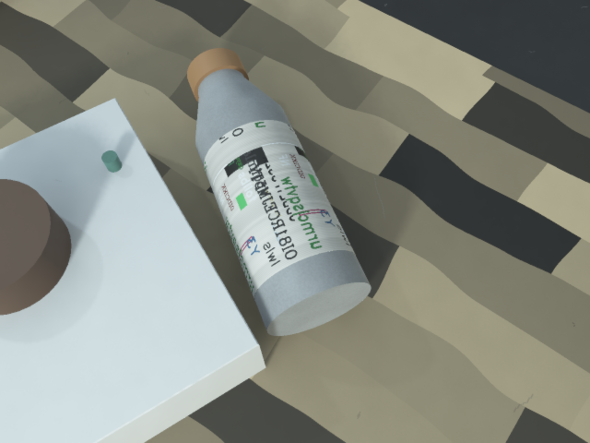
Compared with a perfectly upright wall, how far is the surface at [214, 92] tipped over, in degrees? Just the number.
60

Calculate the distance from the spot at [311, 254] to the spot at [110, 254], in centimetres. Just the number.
8.2

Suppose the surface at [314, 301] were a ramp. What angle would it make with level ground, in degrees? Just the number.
90

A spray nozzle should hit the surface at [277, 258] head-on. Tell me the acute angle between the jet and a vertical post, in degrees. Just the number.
26

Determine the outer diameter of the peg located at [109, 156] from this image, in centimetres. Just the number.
0.7

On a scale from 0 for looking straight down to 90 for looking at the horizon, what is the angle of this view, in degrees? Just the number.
27

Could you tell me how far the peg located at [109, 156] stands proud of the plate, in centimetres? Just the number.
0.7

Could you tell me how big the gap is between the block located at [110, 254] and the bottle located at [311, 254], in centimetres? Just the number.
0.7

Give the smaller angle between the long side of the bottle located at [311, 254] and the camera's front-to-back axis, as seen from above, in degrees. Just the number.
21

